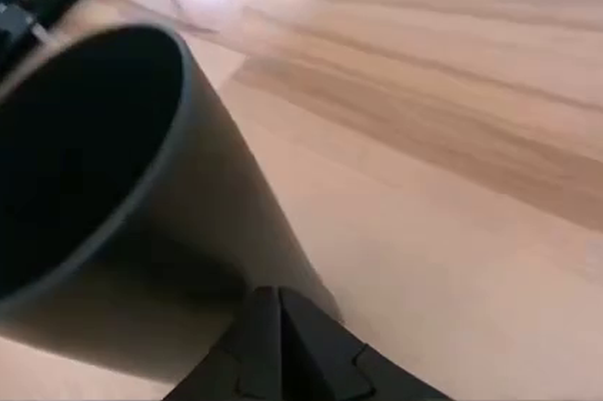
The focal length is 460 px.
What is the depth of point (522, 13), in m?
0.226
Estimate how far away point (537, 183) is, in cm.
18.1
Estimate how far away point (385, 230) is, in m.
0.201
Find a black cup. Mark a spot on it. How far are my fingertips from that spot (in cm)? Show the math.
Where the fingertips would meet: pixel (281, 305), depth ~ 10.9 cm
Black cup: pixel (97, 286), depth ~ 8.1 cm
Ahead = object depth - fingertip depth = 8.1 - 10.9 = -2.8 cm
Right of the fingertips ~ -3.5 cm
Down from the fingertips ~ -0.8 cm
Straight-line distance = sqrt(ahead**2 + right**2 + down**2) = sqrt((-2.8)**2 + (-3.5)**2 + (-0.8)**2) = 4.6 cm
